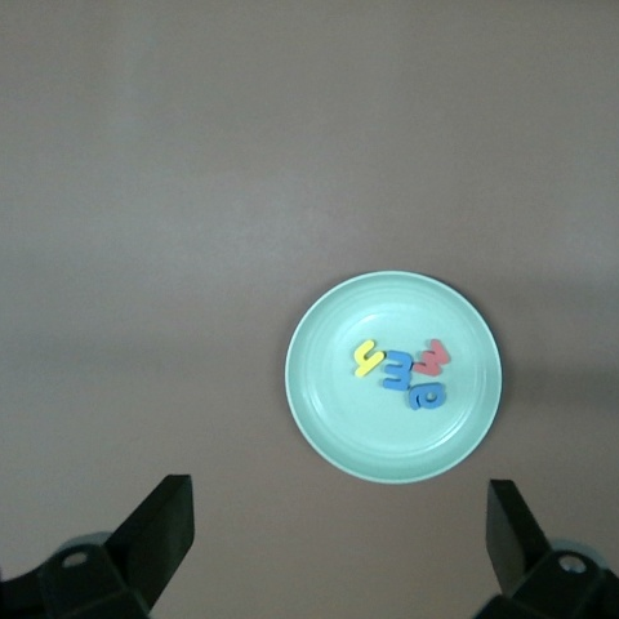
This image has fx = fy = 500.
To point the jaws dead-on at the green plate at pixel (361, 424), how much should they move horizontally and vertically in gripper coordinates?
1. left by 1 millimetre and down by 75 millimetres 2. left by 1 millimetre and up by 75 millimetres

1

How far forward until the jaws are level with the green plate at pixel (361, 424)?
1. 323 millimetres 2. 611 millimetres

1

